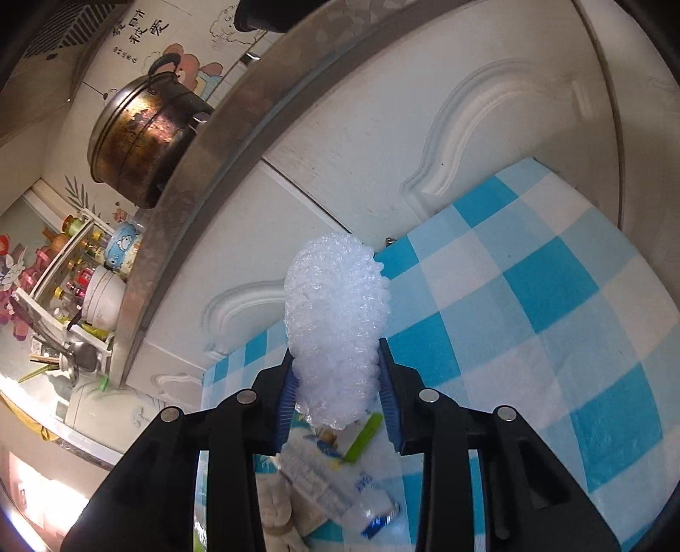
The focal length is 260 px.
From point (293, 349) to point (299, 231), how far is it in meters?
0.174

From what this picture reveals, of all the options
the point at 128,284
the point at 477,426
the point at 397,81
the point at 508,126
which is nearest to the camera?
the point at 477,426

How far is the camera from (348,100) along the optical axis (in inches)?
6.88

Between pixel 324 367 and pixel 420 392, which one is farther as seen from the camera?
pixel 324 367

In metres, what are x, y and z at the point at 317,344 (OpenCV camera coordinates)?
(-0.010, 0.027, 0.109)

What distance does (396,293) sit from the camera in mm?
227

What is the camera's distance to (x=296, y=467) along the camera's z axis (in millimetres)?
133

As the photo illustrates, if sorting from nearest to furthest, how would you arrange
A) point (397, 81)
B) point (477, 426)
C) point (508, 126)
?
point (477, 426), point (397, 81), point (508, 126)

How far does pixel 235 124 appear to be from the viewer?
0.521 feet

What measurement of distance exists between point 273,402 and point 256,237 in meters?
0.216

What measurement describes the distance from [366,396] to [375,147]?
0.196 meters

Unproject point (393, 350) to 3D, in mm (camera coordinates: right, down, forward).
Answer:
(40, 54, 198)

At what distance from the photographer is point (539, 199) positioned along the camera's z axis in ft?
0.531

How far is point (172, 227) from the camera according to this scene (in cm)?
21.2

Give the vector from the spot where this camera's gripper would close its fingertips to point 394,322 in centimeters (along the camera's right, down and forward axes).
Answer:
(4.2, -0.2, 8.3)

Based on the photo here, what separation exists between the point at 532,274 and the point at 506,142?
0.148 metres

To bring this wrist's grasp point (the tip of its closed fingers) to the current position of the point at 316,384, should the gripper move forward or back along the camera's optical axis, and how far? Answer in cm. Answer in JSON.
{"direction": "back", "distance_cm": 2.4}

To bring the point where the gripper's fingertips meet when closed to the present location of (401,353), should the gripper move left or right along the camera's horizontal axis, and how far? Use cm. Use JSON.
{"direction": "right", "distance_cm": 4.5}

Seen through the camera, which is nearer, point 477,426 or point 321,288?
point 477,426

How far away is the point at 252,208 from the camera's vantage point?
23.8cm

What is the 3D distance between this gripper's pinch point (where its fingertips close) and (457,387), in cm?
8.2

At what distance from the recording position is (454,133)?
0.643ft

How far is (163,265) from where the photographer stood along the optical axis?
0.247 m

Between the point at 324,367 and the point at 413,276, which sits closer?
the point at 324,367

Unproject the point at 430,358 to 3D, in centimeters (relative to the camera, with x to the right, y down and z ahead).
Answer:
(6.2, 5.4, 17.2)

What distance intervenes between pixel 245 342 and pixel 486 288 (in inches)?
13.83

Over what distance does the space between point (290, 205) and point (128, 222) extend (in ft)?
1.769
